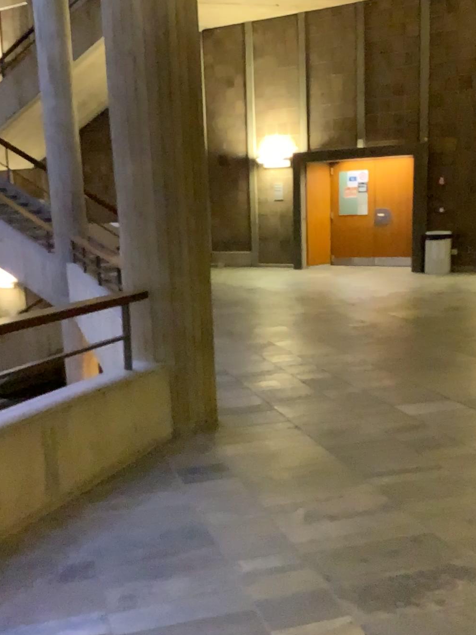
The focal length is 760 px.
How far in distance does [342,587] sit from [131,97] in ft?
9.42

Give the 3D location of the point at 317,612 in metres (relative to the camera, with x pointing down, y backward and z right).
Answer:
(1.01, -2.56, 0.27)

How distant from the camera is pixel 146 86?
4295 millimetres

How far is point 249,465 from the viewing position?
13.1 ft

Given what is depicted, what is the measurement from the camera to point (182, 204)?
4.49 metres

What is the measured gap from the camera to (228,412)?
4.93 metres

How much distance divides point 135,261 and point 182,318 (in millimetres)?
452

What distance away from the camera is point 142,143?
432 centimetres

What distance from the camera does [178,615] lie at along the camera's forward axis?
2.57 metres

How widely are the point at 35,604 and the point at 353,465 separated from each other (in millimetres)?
1853

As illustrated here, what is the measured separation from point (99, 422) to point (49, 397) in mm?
368

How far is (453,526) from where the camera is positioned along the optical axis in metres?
3.19

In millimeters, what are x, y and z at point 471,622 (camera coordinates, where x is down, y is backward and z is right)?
(1008, -2458, 771)

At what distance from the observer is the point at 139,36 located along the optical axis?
4254 mm

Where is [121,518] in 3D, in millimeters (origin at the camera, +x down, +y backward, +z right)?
(911, -3405, -528)

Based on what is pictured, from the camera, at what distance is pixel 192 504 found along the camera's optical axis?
11.5ft
